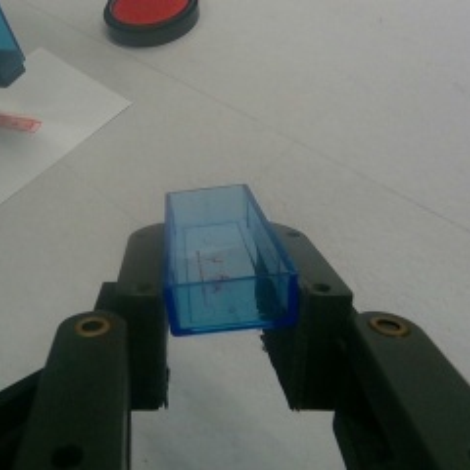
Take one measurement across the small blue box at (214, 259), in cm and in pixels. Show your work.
Actual size ~ 2.4 cm
Edges: (166, 263), (285, 254)
Size in the image = sqrt((285 - 166)**2 + (263 - 254)**2) = 119 px
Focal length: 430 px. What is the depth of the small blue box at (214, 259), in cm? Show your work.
Depth = focal length * actual size / size in the image = 430 * 2.4 / 119 = 8.7 cm
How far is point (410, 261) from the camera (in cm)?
18.3
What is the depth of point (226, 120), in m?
0.245
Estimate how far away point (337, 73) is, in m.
0.253
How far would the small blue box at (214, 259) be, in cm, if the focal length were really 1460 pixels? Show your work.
Depth = focal length * actual size / size in the image = 1460 * 2.4 / 119 = 29.4 cm
